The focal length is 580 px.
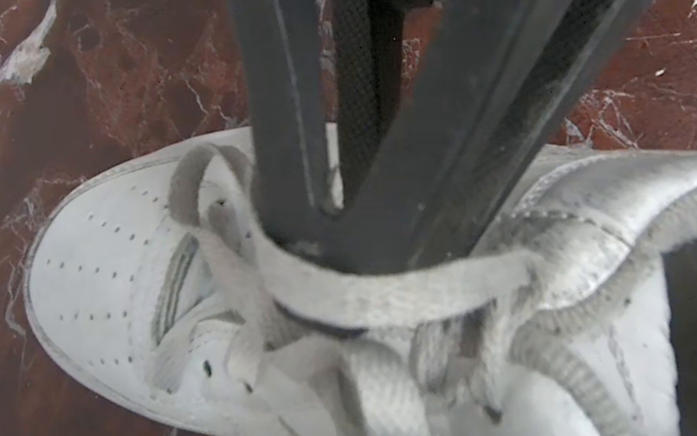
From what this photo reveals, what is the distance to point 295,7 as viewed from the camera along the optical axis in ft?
0.280

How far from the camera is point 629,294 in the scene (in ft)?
0.322

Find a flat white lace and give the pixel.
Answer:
(393, 411)

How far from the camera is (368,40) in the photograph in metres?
0.112

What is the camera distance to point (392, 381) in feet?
0.304

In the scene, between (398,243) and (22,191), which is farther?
(22,191)

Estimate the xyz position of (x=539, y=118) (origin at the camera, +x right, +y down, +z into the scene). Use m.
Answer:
(0.032, -0.016, 0.094)

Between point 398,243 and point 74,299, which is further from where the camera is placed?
point 74,299

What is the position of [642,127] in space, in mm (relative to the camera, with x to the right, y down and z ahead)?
(102, -29, 191)

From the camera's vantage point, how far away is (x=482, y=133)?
7.3 centimetres

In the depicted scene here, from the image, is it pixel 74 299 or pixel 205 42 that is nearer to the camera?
pixel 74 299

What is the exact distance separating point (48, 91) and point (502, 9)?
269 mm

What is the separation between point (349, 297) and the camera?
84 mm

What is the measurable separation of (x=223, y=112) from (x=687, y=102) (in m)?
0.179

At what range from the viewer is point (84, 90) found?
0.275 m

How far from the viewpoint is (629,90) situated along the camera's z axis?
0.636 ft

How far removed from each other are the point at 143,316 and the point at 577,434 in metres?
0.118

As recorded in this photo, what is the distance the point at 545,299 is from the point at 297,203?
0.043m
